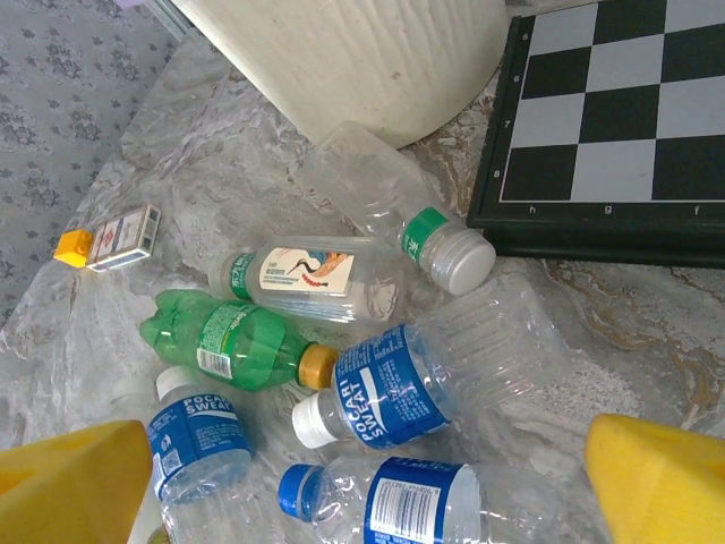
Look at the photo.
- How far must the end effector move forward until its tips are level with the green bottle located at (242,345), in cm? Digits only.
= 18.2
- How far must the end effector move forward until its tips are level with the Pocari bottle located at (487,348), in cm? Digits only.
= 11.5
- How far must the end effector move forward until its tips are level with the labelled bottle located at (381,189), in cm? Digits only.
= 22.8
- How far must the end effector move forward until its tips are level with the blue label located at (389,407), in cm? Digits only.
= 11.0
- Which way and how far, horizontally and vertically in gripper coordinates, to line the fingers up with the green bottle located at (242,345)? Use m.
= left 0.083, down 0.101
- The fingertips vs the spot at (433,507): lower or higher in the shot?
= Higher.
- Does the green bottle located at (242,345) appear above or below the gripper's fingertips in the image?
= Above.
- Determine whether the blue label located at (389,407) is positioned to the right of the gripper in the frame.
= Yes.
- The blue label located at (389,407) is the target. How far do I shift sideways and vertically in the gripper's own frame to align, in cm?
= right 1.3, down 9.1
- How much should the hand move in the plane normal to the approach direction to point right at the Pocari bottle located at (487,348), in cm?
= right 6.2, down 5.7
